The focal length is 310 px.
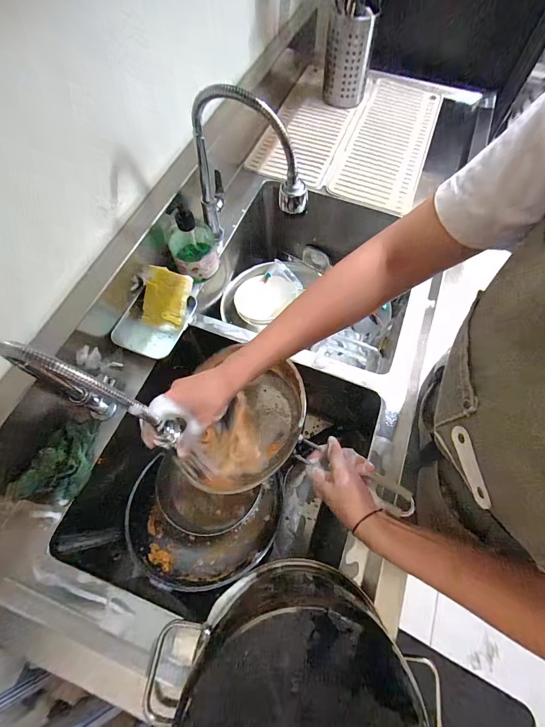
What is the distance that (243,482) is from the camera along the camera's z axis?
0.529 m

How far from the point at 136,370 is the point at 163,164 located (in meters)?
1.255

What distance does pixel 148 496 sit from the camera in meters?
0.642

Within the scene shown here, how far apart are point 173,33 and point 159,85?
0.721ft

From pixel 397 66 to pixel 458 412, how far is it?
1047mm

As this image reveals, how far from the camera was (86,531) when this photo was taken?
1.896 ft

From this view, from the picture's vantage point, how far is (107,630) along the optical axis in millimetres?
420

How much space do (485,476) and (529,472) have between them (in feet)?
0.134

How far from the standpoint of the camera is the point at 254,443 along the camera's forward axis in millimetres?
563

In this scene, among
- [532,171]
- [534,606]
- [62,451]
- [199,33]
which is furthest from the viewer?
[199,33]

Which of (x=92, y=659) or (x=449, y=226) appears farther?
(x=92, y=659)

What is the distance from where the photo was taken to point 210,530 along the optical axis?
2.081ft

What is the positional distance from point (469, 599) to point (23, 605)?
0.534m

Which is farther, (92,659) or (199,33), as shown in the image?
(199,33)

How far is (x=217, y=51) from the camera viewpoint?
0.895 meters

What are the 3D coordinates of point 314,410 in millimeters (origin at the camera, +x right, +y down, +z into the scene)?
(116, 125, 812)

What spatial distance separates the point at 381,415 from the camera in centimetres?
52.3

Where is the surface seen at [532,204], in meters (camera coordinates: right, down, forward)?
(0.199, -0.121, 0.223)

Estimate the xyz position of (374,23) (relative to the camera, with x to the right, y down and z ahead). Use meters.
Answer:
(0.243, -0.787, 0.703)

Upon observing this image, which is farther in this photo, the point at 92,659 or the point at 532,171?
the point at 92,659

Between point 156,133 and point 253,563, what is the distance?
4.837 ft

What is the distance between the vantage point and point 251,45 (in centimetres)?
88.5

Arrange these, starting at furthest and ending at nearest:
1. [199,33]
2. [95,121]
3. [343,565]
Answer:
[95,121]
[199,33]
[343,565]
